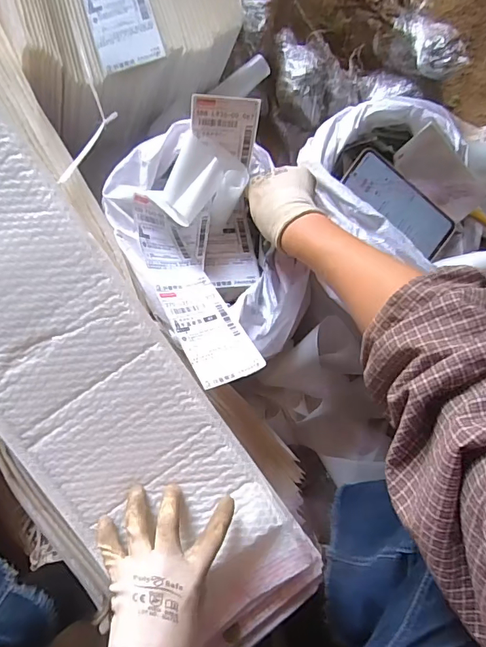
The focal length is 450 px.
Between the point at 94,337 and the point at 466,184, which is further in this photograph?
the point at 466,184

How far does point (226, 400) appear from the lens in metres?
0.538

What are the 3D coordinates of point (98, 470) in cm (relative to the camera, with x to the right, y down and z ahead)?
(-14.1, 14.3, 42.8)

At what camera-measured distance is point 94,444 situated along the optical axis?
42.8 centimetres

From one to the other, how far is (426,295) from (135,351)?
265 millimetres

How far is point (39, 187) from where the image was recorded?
1.370 feet

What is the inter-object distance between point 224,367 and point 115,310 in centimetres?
12.5

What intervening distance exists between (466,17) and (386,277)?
2.216 feet

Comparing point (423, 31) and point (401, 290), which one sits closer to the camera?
point (401, 290)

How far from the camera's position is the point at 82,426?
42.7 centimetres

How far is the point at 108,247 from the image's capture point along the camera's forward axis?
52.6 centimetres

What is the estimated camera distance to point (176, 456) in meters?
0.440

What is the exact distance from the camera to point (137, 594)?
366 millimetres

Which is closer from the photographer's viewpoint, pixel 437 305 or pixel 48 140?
pixel 437 305

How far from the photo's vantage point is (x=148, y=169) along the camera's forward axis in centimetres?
53.1

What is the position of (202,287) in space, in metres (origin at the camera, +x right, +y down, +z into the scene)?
(-0.048, -0.042, 0.531)

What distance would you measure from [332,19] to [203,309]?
55.0 centimetres

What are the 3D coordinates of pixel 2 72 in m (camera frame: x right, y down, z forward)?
(-0.272, -0.283, 0.507)

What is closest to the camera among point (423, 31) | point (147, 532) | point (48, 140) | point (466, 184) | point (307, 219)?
point (147, 532)

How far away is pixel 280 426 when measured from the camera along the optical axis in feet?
1.961

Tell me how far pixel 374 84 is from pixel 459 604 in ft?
2.292

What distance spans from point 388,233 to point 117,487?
0.409 metres

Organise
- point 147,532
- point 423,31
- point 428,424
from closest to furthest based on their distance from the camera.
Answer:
point 428,424
point 147,532
point 423,31
